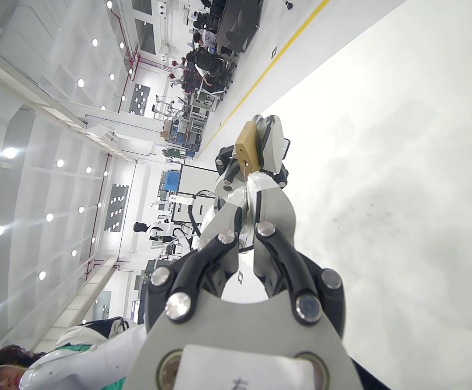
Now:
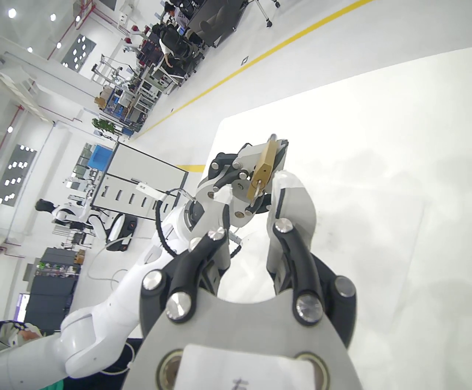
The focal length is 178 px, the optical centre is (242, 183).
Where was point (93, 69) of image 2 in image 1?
[152, 109]
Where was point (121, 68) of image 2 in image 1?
[173, 102]
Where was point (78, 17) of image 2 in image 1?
[130, 70]
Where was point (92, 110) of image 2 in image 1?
[160, 143]
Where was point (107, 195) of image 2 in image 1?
[182, 210]
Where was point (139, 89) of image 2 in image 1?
[190, 115]
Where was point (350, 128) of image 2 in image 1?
[390, 80]
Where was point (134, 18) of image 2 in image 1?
[173, 54]
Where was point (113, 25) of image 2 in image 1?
[158, 67]
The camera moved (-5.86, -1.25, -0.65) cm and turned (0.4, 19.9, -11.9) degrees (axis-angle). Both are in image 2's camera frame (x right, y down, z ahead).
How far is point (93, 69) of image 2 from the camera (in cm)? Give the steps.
In image 1: (152, 109)
Lens distortion: too large to triangulate
Estimated depth ~ 479.1 cm
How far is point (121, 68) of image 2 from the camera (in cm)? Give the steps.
In image 1: (173, 102)
Lens distortion: too large to triangulate
Estimated depth ~ 490.4 cm
